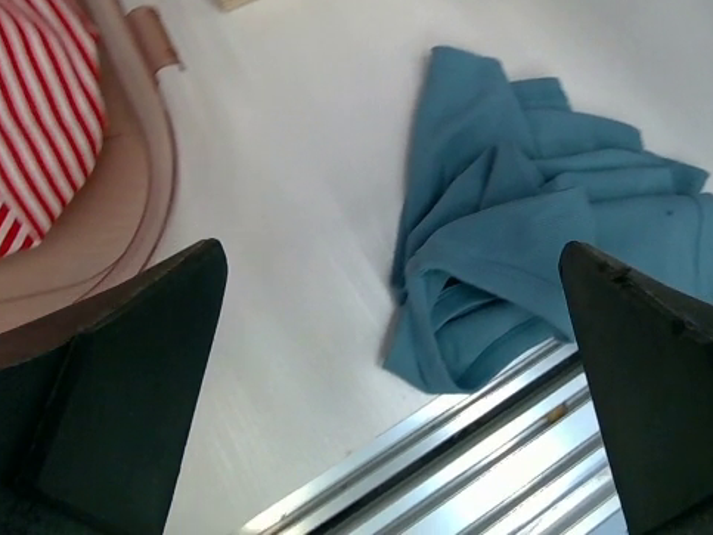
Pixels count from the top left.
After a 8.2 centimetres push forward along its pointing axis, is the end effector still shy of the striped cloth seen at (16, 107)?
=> yes
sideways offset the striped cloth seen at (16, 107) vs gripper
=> Centering the tool tip on the striped cloth seen at (16, 107) calls for a sideways translation of 20.9 centimetres to the left.
